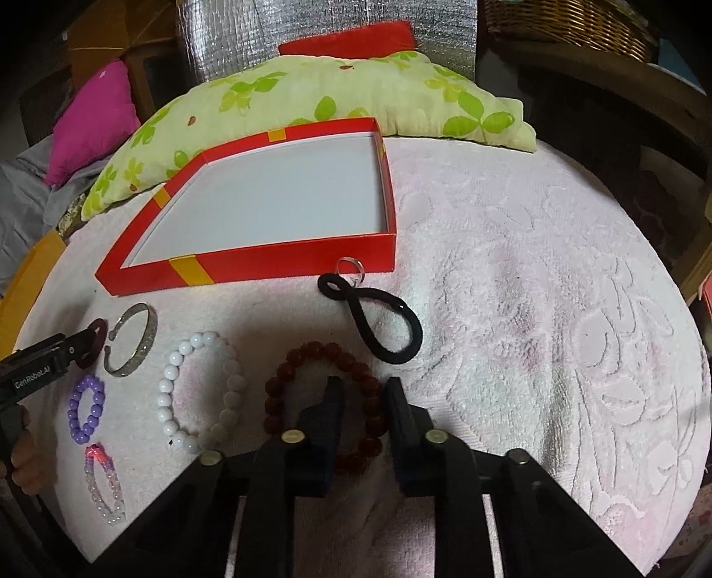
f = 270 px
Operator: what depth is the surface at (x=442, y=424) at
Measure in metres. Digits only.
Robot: 0.114
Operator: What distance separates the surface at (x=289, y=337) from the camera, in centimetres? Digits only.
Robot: 14.6
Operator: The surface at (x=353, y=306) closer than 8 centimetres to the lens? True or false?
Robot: false
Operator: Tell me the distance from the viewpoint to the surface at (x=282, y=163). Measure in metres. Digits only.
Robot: 0.279
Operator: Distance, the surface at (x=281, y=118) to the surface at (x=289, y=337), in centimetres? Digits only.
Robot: 33.3
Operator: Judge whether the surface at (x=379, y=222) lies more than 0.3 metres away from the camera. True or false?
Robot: false
